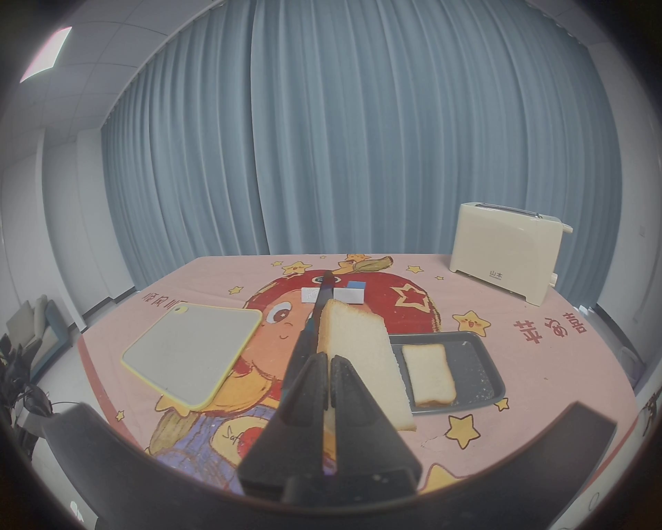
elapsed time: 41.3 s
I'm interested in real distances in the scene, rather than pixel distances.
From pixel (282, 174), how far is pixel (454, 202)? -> 0.967 meters.
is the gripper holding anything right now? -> it looks like it's holding a slice of white bread.
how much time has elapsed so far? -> 41.3 s
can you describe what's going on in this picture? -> a gripper is working over a table with a pink cartoon-print cloth, with a slice of bread right by its jaws. there's a cream toaster, a dark tray with another slice of bread in it, and a pale board with a yellowish edge. long blue curtains hang behind the table.
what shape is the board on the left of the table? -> rectangular with rounded corners
